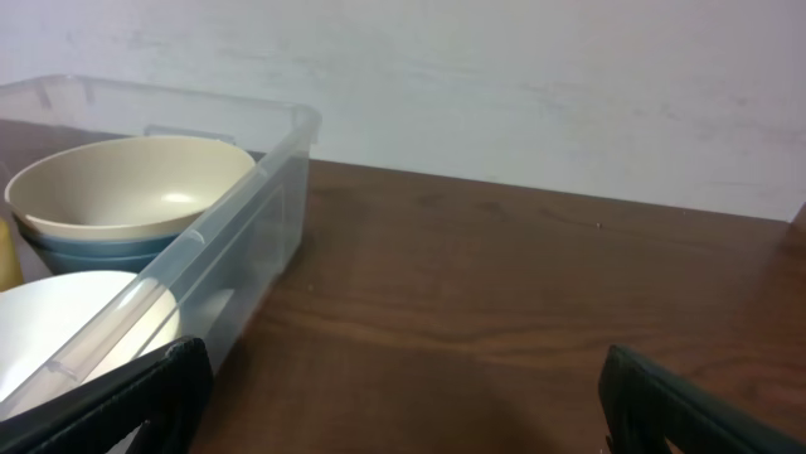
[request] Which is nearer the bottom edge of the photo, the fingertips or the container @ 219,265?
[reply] the fingertips
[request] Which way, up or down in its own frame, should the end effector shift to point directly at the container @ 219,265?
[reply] down
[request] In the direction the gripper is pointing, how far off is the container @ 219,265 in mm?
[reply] 126
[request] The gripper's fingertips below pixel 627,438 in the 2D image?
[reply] no
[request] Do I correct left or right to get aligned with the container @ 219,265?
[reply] left
